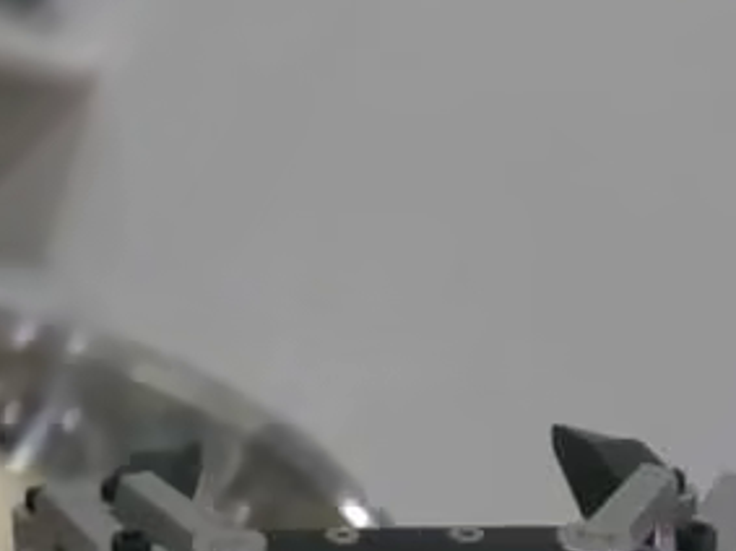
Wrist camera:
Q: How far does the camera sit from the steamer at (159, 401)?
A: Around 39.4 centimeters.
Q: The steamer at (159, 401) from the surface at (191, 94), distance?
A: Somewhere around 46.0 centimeters.
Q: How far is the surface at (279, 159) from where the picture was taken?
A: 70.6 centimeters, roughly.
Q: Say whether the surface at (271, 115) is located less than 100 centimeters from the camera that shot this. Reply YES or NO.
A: YES
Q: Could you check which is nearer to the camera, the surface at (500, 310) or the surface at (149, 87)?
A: The surface at (500, 310), by the look of it.
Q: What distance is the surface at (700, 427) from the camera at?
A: 47.2 centimeters.
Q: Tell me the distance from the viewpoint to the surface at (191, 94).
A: Depth: 78.9 centimeters.
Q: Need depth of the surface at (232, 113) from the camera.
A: It's about 74.9 centimeters away.
